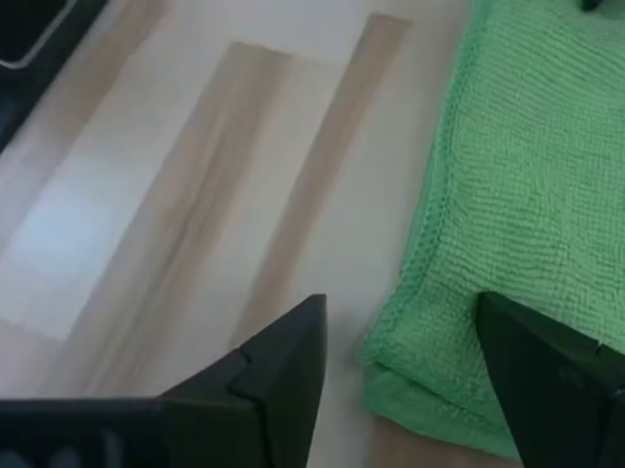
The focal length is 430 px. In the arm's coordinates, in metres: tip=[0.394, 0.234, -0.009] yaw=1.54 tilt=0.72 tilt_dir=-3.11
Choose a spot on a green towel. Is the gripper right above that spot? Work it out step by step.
Green towel: at (598, 209)
Going straight down, the gripper lands at: (403, 308)
Offset right in the picture: about 0.056 m
Offset up in the picture: about 0.029 m
Picture right, in the arm's axes = (cos(yaw), sin(yaw)) = (cos(1.54), sin(1.54)) = (0.031, 1.000)
Picture up, in the arm's axes = (-sin(yaw), cos(yaw)) = (-1.000, 0.031)
Move = offset right * picture right + offset up * picture up = 0.056 * (0.031, 1.000) + 0.029 * (-1.000, 0.031) = (-0.027, 0.057) m
New position = tip + move = (0.394, 0.234) + (-0.027, 0.057) = (0.367, 0.291) m
Distance to move = sqrt((-0.027)^2 + 0.057^2) = 0.063 m
Lined up (within 0.02 m)? 0.063 >= 0.02, so no
